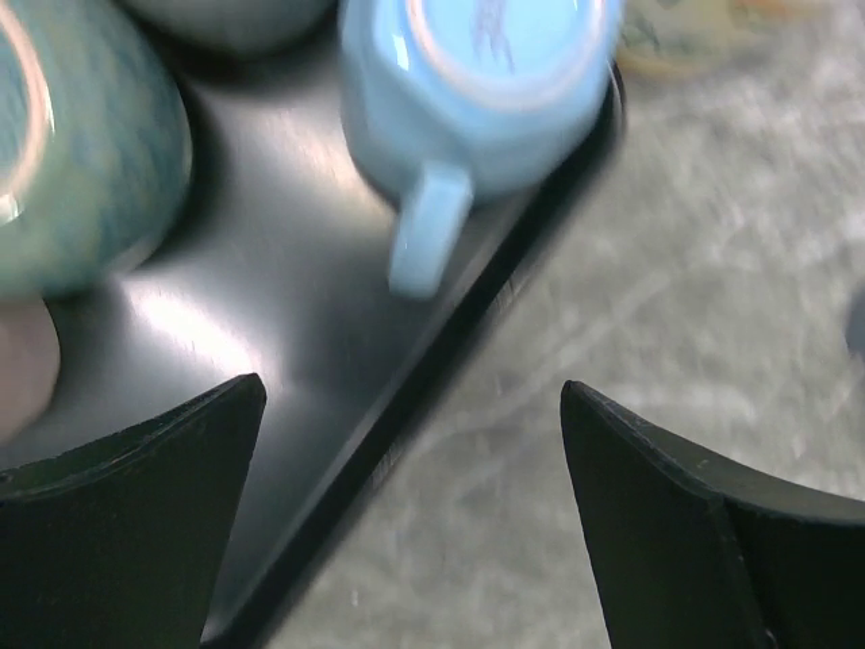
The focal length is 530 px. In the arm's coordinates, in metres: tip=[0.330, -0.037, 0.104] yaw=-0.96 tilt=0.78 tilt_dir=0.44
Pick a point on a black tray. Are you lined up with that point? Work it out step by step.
Black tray: pixel (270, 352)
Spot straight below the gripper: (384, 342)
Offset right in the image ≈ -0.049 m
Offset up in the image ≈ -0.004 m
Image right, in the arm's axes = (cos(yaw), sin(yaw)) = (cos(-0.96), sin(-0.96)) = (0.574, -0.819)
Image up, in the arm's axes = (-sin(yaw), cos(yaw)) = (0.819, 0.574)
Move = offset right × image right + offset up × image up = -0.049 × (0.574, -0.819) + (-0.004) × (0.819, 0.574) = (-0.031, 0.038) m
Goal = tip + move = (0.330, -0.037) + (-0.031, 0.038) = (0.299, 0.001) m
Length of the move = √((-0.031)² + 0.038²) = 0.049 m
Lined up (within 0.02 m)? 0.049 ≥ 0.02, so no
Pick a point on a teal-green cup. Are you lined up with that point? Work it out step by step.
Teal-green cup: pixel (81, 148)
Spot straight below the gripper: (384, 342)
Offset right in the image ≈ -0.087 m
Offset up in the image ≈ 0.066 m
Image right, in the arm's axes = (cos(yaw), sin(yaw)) = (cos(-0.96), sin(-0.96)) = (0.574, -0.819)
Image up, in the arm's axes = (-sin(yaw), cos(yaw)) = (0.819, 0.574)
Move = offset right × image right + offset up × image up = -0.087 × (0.574, -0.819) + 0.066 × (0.819, 0.574) = (0.004, 0.109) m
Goal = tip + move = (0.330, -0.037) + (0.004, 0.109) = (0.334, 0.072) m
Length of the move = √(0.004² + 0.109²) = 0.109 m
Lined up (within 0.02 m)? 0.109 ≥ 0.02, so no
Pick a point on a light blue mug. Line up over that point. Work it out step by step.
Light blue mug: pixel (473, 81)
Spot straight below the gripper: (384, 342)
Offset right in the image ≈ 0.012 m
Offset up in the image ≈ 0.078 m
Image right, in the arm's axes = (cos(yaw), sin(yaw)) = (cos(-0.96), sin(-0.96)) = (0.574, -0.819)
Image up, in the arm's axes = (-sin(yaw), cos(yaw)) = (0.819, 0.574)
Move = offset right × image right + offset up × image up = 0.012 × (0.574, -0.819) + 0.078 × (0.819, 0.574) = (0.071, 0.035) m
Goal = tip + move = (0.330, -0.037) + (0.071, 0.035) = (0.401, -0.002) m
Length of the move = √(0.071² + 0.035²) = 0.079 m
Lined up before moving (within 0.02 m)? 0.079 ≥ 0.02, so no
